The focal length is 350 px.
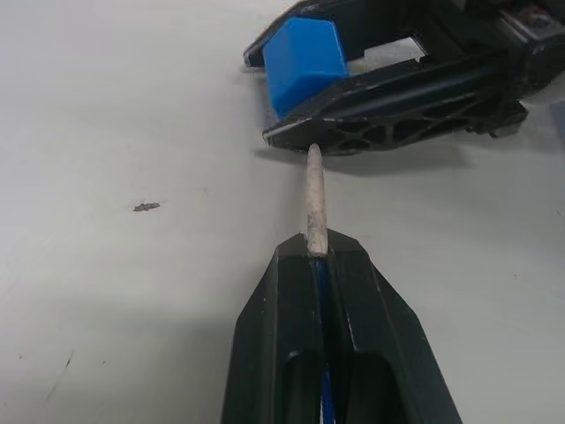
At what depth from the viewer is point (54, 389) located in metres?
0.082

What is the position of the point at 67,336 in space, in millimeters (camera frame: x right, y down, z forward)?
(-55, 32, 88)

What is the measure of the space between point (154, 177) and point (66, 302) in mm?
45

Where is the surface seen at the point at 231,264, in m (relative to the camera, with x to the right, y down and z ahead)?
(-0.015, 0.016, 0.102)

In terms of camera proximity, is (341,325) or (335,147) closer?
(341,325)

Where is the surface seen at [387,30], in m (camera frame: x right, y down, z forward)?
(0.042, -0.072, 0.138)

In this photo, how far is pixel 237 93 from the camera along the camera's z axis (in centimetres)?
14.0

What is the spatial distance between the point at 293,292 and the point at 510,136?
0.131 meters

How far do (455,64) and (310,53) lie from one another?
4.5 cm

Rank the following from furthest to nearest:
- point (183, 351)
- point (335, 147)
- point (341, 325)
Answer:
point (335, 147), point (183, 351), point (341, 325)

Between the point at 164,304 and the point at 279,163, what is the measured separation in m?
0.060

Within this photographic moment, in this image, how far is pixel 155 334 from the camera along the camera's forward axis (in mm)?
90

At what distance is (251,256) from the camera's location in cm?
10.4

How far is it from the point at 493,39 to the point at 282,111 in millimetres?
69

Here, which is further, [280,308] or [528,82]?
[528,82]

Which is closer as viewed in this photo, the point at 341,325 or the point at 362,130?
the point at 341,325

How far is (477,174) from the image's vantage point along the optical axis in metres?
0.130

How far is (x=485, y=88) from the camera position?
0.344 ft

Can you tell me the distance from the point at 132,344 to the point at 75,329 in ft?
0.052

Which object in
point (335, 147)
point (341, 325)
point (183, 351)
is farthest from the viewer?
point (335, 147)

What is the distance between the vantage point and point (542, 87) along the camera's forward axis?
109 millimetres

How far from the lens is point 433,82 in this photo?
0.106 m

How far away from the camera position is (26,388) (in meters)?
0.082
